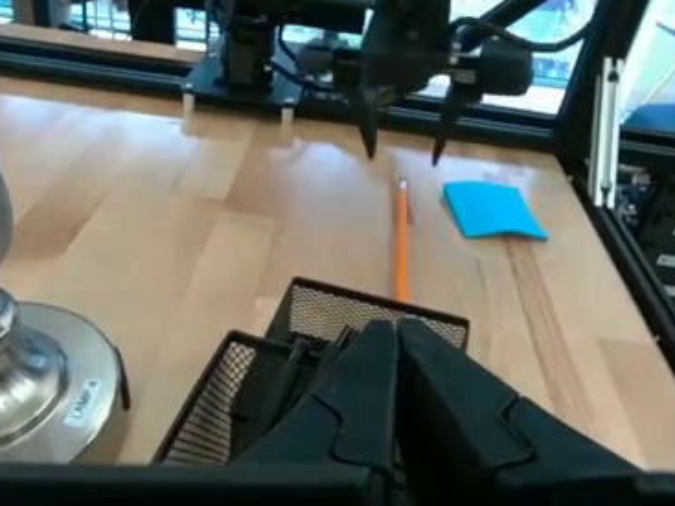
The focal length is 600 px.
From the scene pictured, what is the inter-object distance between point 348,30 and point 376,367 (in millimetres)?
881

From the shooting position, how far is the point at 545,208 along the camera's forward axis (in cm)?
56.3

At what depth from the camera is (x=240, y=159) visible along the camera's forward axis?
56.1 cm

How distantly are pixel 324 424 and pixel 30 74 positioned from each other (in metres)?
0.701

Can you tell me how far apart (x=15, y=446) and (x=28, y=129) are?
393 millimetres

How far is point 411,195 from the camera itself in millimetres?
549

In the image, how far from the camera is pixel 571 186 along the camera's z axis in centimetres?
61.0

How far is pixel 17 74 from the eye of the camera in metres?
0.642

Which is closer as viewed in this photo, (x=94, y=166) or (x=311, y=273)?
(x=311, y=273)

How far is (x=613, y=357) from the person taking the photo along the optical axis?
0.407m

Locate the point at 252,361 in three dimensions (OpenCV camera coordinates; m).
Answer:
(-0.033, 0.043, 0.234)

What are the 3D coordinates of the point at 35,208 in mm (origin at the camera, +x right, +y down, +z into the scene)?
(-234, -34, 453)

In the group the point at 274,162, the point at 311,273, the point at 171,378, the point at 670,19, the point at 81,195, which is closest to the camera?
the point at 171,378

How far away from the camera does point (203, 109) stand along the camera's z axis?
638mm

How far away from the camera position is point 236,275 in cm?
42.3

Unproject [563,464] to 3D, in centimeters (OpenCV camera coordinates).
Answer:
(2.2, 2.1, 5.9)

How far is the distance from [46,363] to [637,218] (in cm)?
64.9

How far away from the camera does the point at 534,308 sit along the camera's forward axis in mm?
438

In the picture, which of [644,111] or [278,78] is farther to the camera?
[644,111]

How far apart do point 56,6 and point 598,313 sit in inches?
84.80

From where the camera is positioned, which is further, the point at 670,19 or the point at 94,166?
the point at 670,19

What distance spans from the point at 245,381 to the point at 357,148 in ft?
1.365

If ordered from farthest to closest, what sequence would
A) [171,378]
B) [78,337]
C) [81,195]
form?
[81,195], [171,378], [78,337]
